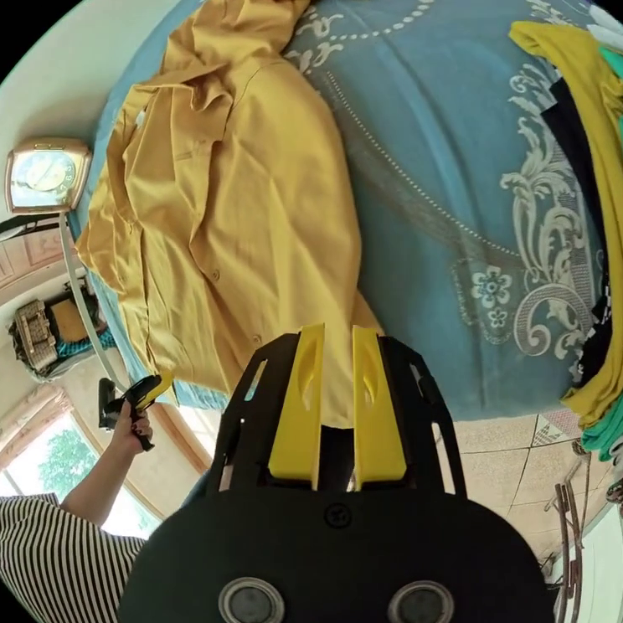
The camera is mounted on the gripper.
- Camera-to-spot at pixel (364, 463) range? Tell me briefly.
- The spot at pixel (364, 463) sits about 5.7 cm away.
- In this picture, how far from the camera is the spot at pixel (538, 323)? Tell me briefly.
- It's about 14.5 cm away.
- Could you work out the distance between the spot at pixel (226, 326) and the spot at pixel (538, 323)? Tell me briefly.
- Just about 36.3 cm.
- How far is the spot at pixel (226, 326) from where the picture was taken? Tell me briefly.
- Somewhere near 31.9 cm.
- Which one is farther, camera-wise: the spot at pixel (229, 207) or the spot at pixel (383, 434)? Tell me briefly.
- The spot at pixel (229, 207) sits farther back.
